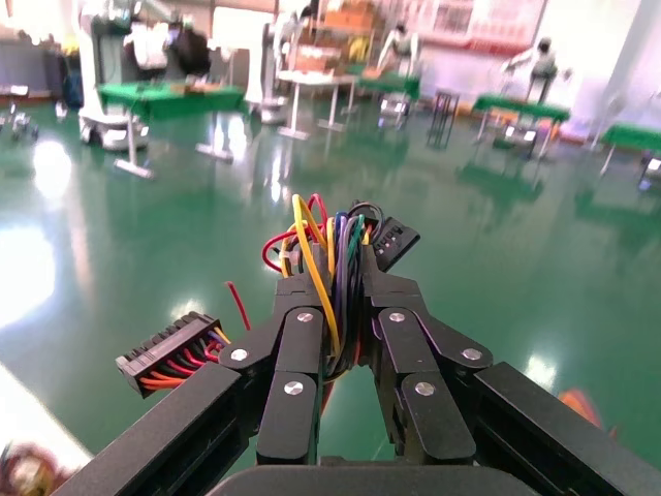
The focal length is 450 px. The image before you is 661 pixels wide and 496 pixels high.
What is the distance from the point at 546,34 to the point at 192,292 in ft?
16.80

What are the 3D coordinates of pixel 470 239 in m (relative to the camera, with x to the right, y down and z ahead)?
(0.965, -0.061, 3.156)

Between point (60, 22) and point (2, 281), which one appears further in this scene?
point (60, 22)

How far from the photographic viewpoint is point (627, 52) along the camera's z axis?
16.518ft

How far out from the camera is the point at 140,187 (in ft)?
11.01

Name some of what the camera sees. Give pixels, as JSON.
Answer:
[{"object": "black connector", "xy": [167, 357]}]

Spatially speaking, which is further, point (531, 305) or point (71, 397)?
point (531, 305)

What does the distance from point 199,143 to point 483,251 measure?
287.6 centimetres

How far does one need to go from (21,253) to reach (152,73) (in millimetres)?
3396

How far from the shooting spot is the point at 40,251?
2475 mm

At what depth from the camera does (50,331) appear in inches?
76.67

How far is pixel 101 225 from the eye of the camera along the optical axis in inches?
110.34

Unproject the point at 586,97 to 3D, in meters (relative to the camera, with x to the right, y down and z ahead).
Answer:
(2.964, -1.747, 5.324)

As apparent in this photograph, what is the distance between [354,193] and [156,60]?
3155 mm

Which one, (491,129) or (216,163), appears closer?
(216,163)

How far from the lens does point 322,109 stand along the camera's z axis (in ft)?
19.73

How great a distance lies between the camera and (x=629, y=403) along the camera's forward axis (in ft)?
6.37

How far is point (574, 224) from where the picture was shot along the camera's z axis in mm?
3570
